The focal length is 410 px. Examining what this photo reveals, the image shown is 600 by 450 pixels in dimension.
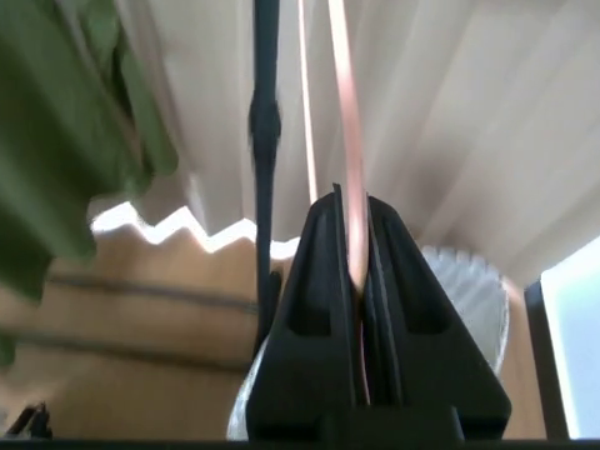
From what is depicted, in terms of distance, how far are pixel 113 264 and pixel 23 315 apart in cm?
22.9

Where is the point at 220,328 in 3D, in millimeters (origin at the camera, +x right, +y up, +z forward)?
(-199, -261, 1041)

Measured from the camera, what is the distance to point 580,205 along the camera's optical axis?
3.060 feet

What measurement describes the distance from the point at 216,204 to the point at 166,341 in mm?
380

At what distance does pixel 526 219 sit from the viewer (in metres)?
1.038

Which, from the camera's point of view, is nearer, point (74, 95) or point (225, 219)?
point (74, 95)

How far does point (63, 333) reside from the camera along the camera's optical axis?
1006 millimetres

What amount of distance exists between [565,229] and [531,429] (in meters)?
0.534

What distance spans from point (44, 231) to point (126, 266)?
465 mm

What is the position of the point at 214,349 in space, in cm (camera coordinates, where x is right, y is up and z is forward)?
(-21.0, -30.7, 101.6)

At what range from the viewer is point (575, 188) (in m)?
0.911

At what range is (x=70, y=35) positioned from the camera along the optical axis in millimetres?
509

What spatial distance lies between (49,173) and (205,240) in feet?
1.866

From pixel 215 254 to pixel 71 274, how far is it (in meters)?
0.364

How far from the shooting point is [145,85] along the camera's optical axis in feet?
2.072

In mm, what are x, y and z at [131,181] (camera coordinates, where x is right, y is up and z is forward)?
(-285, 73, 707)

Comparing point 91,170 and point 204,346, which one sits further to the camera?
point 204,346

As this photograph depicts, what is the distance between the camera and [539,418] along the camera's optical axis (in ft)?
3.442

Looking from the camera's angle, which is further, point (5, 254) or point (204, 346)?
point (204, 346)

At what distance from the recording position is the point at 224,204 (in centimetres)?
114.3

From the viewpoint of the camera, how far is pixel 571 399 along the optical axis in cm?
97.1
